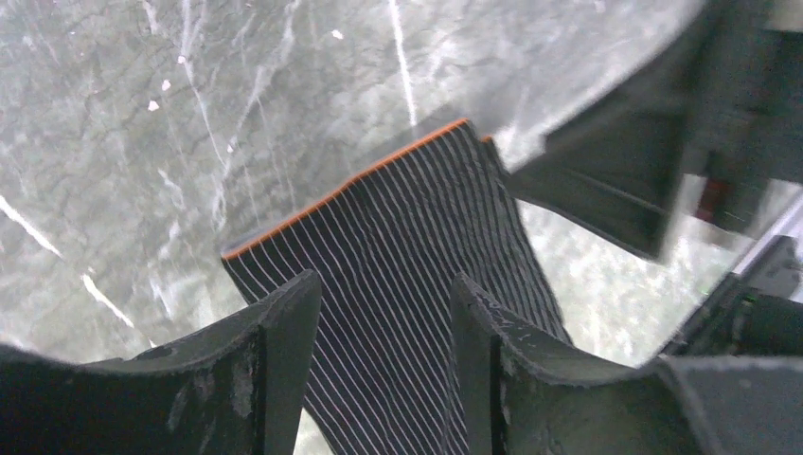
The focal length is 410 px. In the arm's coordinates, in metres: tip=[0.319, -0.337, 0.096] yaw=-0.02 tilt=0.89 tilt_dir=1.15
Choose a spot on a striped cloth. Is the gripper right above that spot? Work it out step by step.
Striped cloth: pixel (419, 223)
Spot straight below the gripper: (326, 250)
Gap right in the image ≈ 0.057 m
Gap up in the image ≈ 0.013 m
Image right, in the arm's axes = (cos(yaw), sin(yaw)) = (cos(-0.02), sin(-0.02)) = (1.000, -0.020)
Image up, in the arm's axes = (-sin(yaw), cos(yaw)) = (0.020, 1.000)
Move = gap right · image right + gap up · image up = 0.057 · (1.000, -0.020) + 0.013 · (0.020, 1.000) = (0.057, 0.012) m
Goal = tip + move = (0.319, -0.337) + (0.057, 0.012) = (0.376, -0.325) m
Distance to move = √(0.057² + 0.012²) = 0.058 m
Lined up (within 0.02 m)? 0.058 ≥ 0.02, so no
